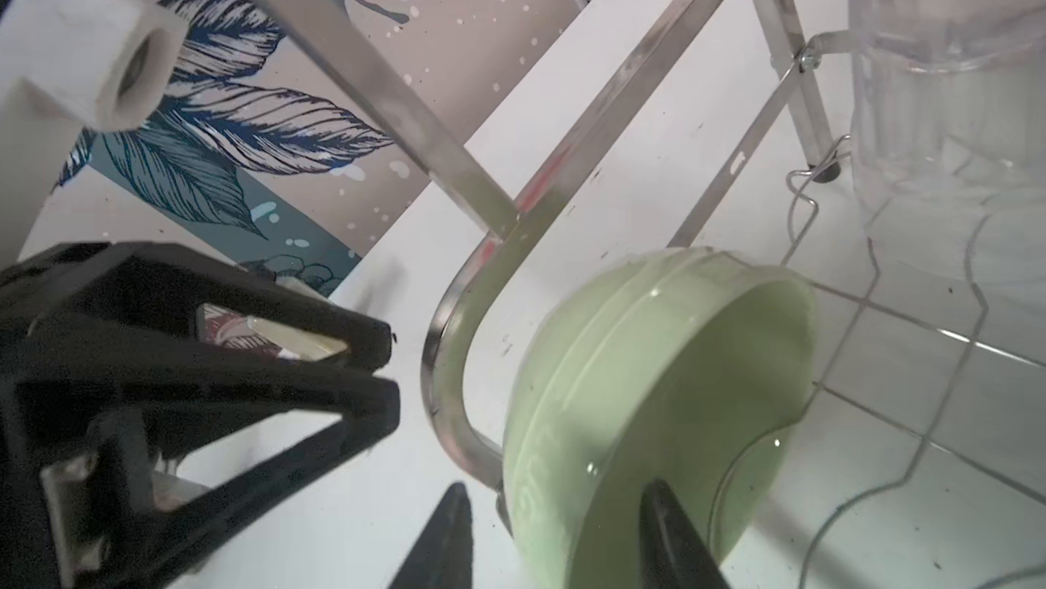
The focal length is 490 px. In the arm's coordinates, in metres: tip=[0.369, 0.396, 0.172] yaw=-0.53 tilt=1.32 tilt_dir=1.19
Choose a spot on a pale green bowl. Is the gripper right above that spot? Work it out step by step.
Pale green bowl: at (619, 353)
Spot straight below the gripper: (596, 533)
Gap right in the image: about 0.015 m
Gap up in the image: about 0.030 m
Image right, in the arm's axes = (cos(yaw), sin(yaw)) = (cos(-0.53), sin(-0.53)) = (0.863, -0.506)
Image up, in the arm's axes = (-sin(yaw), cos(yaw)) = (0.506, 0.863)
Move = gap right * image right + gap up * image up = 0.015 * (0.863, -0.506) + 0.030 * (0.506, 0.863) = (0.028, 0.018) m
Target = tip + move = (0.369, 0.396) + (0.028, 0.018) = (0.397, 0.414) m
Distance to move = sqrt(0.028^2 + 0.018^2) = 0.033 m
Lined up (within 0.02 m)? 0.033 >= 0.02, so no
